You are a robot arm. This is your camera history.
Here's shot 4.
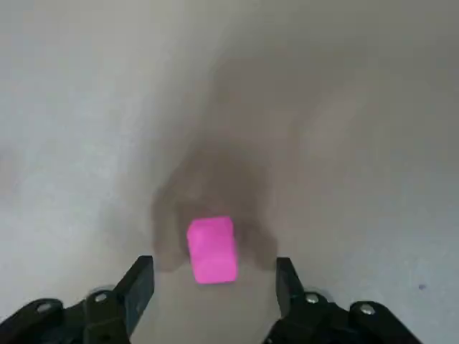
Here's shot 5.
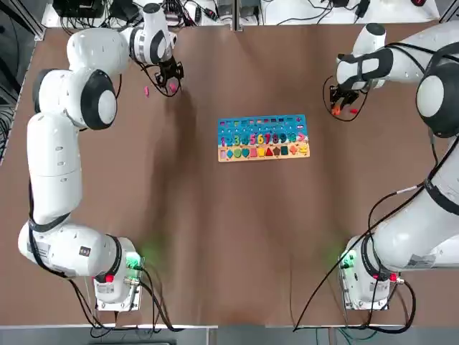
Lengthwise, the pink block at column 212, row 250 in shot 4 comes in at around 35 mm.
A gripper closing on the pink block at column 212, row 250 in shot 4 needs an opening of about 24 mm.
